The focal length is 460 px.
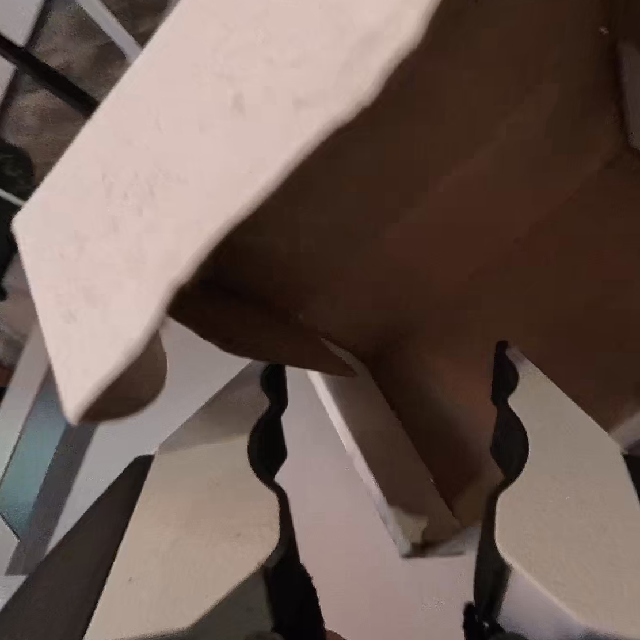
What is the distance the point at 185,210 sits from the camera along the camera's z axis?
82mm

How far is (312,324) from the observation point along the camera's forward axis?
0.187 m

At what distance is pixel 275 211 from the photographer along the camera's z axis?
14.4 centimetres

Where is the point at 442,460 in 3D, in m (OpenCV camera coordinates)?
(0.053, 0.061, 0.187)

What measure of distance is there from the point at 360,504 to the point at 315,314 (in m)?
0.094

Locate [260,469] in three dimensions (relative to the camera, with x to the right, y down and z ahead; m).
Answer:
(-0.012, 0.031, 0.093)

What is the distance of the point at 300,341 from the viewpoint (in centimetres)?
16.0

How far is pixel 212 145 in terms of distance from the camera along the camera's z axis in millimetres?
82

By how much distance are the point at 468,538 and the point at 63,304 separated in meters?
0.132

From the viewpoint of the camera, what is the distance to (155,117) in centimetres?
9.3

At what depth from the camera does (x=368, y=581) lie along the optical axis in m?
0.190

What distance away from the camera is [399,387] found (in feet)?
0.696

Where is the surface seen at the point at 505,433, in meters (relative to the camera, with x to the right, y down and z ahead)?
(0.041, 0.025, 0.094)

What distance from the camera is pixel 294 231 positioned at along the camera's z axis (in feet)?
0.500
